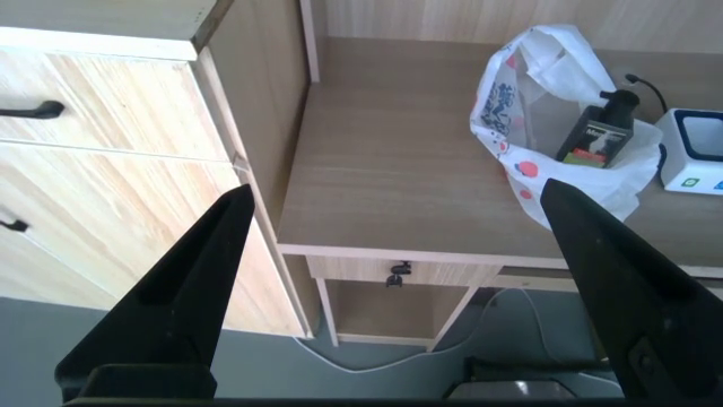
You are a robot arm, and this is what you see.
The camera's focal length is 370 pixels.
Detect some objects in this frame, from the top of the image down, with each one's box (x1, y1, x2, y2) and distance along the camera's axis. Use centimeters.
wooden drawer cabinet: [0, 0, 320, 337]; 38.9 cm
white plastic bag: [470, 25, 662, 228]; 63.5 cm
black bottle: [556, 90, 639, 168]; 49.6 cm
white electronic device: [655, 109, 723, 196]; 52.9 cm
wooden drawer cabinet: [307, 256, 500, 350]; 106.2 cm

